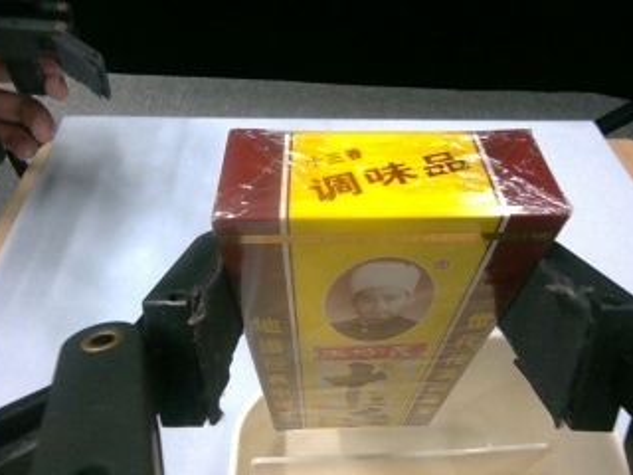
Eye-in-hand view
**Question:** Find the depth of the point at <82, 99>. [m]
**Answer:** 1.342 m

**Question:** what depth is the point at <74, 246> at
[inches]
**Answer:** 11.9 in

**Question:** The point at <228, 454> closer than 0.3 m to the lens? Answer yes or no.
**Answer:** yes

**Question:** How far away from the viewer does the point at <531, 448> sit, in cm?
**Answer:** 16.9 cm

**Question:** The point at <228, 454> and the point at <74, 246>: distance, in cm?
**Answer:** 18.0 cm

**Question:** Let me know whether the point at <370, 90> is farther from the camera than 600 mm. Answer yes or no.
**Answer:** yes

